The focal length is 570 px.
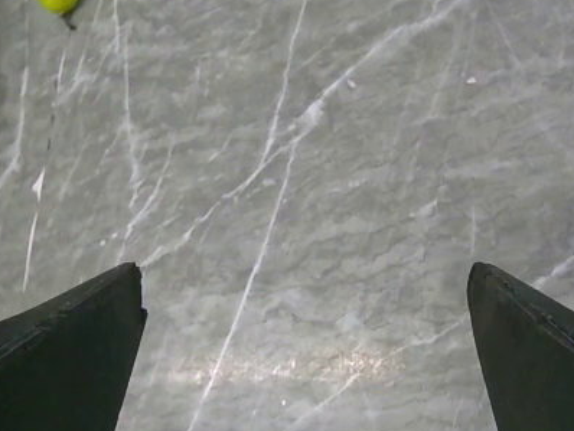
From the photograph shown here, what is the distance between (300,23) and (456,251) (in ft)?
0.661

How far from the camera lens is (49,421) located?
4.08 inches

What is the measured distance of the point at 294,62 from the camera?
39.3 cm

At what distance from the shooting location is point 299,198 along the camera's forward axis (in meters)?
0.359

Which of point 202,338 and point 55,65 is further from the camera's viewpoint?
point 55,65

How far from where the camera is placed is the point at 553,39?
0.322 m

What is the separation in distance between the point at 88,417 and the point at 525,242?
0.798 ft

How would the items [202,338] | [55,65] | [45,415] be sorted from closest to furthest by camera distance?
[45,415]
[202,338]
[55,65]

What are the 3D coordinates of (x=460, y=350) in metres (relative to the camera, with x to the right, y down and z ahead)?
(0.090, 0.070, 0.290)

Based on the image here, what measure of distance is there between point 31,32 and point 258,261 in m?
0.338

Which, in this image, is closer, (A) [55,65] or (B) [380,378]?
(B) [380,378]

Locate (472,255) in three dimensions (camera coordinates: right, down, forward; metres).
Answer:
(0.101, 0.022, 0.303)

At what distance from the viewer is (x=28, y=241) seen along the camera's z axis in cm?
44.4

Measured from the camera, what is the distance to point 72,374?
0.112 meters

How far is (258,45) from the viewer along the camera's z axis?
412 millimetres

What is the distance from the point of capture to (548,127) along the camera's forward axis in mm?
307

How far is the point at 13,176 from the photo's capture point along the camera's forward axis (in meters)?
0.474

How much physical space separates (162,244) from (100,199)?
0.072m

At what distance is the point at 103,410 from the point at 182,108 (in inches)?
12.66

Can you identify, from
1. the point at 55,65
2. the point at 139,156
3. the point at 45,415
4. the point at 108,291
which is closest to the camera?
the point at 45,415

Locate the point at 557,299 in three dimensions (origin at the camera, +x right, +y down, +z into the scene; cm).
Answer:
(13.7, 4.2, 27.9)

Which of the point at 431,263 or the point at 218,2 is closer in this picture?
the point at 431,263
